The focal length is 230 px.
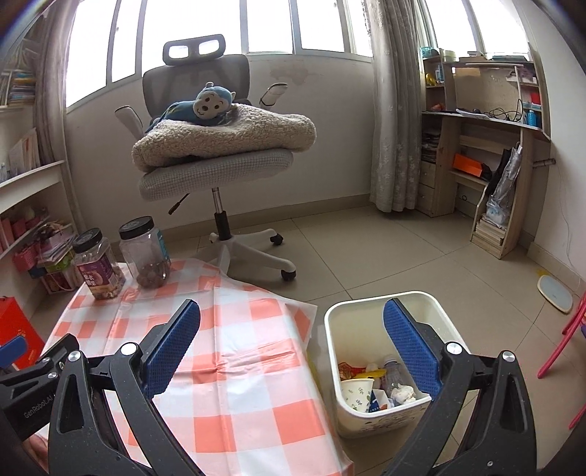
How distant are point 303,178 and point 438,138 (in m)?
0.957

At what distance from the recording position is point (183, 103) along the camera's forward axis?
56.8 centimetres

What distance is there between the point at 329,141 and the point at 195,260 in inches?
44.59

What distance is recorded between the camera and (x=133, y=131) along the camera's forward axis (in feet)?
2.035

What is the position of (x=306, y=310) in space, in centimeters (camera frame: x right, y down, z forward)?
(3.0, 15.8, 48.7)

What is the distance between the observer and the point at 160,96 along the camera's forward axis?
28.42 inches

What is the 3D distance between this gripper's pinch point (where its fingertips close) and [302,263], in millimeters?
872

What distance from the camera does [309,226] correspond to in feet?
4.432

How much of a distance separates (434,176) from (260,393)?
1.490m

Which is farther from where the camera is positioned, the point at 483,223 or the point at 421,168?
the point at 421,168

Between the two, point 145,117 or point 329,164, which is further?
point 329,164

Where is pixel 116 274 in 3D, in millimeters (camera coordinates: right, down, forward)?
(-461, 91, 451)

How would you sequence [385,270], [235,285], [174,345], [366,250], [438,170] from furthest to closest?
[438,170], [366,250], [385,270], [235,285], [174,345]

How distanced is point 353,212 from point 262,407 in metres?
1.380

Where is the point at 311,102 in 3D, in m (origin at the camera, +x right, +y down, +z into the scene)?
(0.112, -0.839, 1.199)

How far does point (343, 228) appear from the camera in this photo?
1279mm

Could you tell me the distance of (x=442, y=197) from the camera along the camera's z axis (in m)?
1.299

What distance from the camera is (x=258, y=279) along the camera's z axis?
914mm

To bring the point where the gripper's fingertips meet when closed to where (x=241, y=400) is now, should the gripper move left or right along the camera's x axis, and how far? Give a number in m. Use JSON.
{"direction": "left", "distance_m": 0.070}

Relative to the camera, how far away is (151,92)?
68.4cm

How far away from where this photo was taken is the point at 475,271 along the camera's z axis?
0.790m

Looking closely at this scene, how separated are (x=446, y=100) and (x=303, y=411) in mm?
1876

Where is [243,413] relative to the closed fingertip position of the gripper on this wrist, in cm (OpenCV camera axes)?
(-6.5, 18.8, 9.4)

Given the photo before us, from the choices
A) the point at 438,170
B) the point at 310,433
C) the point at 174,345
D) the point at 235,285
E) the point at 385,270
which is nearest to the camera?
the point at 174,345

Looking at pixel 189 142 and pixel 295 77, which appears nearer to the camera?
pixel 189 142

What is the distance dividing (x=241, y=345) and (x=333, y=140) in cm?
133.8

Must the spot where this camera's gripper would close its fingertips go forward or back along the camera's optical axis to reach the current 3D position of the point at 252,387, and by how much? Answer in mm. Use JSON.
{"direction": "forward", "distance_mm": 131}
